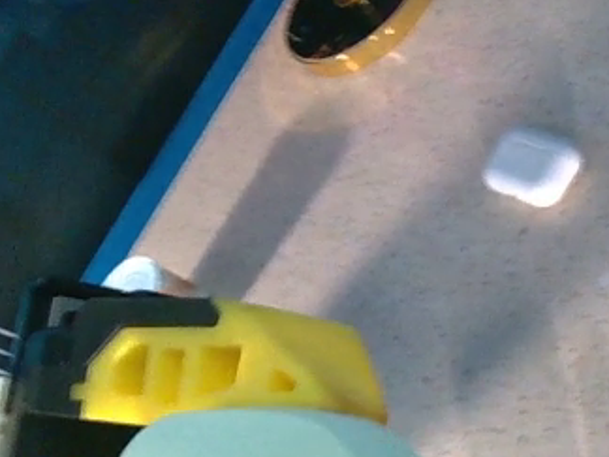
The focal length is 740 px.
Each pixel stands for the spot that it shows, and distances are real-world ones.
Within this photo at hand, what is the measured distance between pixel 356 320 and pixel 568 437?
6.76 inches

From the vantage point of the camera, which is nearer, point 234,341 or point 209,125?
point 234,341

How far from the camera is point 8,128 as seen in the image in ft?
2.329

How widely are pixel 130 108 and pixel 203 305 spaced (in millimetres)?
656

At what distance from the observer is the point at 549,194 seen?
414mm

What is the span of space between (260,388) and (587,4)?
1.439 feet

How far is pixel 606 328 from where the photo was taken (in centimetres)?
36.5

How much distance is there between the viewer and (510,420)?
37.7 cm

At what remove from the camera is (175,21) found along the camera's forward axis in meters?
0.780

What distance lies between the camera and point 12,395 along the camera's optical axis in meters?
0.185

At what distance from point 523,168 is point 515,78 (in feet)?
0.316

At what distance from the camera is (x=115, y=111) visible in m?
0.764

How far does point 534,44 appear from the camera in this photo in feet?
1.630

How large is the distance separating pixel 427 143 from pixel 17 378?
1.255ft

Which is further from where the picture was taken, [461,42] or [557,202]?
[461,42]

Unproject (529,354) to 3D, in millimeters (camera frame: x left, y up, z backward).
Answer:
(-123, -69, -389)

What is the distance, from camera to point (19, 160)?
0.721 meters

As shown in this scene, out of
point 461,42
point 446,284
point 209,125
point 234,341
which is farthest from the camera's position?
point 209,125

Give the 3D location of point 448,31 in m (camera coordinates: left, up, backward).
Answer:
(-0.112, 0.153, -0.566)

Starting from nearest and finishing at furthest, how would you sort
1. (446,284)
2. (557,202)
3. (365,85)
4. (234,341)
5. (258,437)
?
(258,437) < (234,341) < (557,202) < (446,284) < (365,85)

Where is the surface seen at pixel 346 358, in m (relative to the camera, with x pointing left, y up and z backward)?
(-0.009, -0.025, -0.144)

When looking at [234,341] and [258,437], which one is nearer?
[258,437]

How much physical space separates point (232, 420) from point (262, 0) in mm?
746
